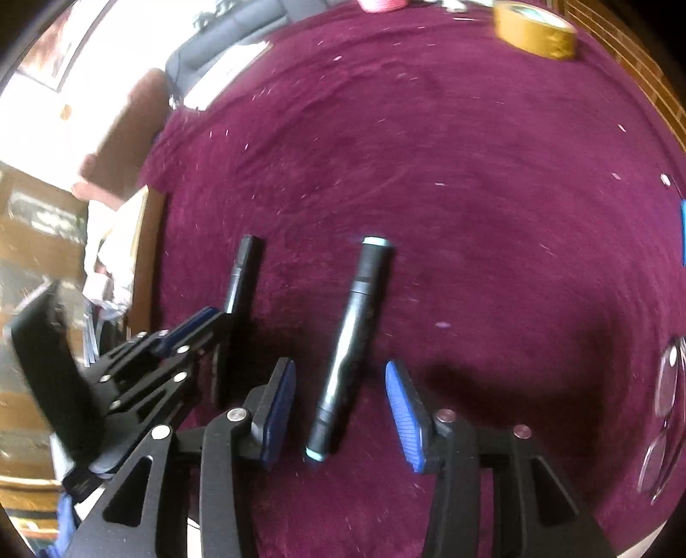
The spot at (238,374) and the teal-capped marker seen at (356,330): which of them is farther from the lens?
the spot at (238,374)
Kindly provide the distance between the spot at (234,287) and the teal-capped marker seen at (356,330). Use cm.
11 cm
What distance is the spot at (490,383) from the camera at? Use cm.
13 cm
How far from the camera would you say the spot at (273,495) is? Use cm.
17 cm
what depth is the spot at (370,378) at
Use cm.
16 cm
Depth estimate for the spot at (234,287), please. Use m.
0.21 m
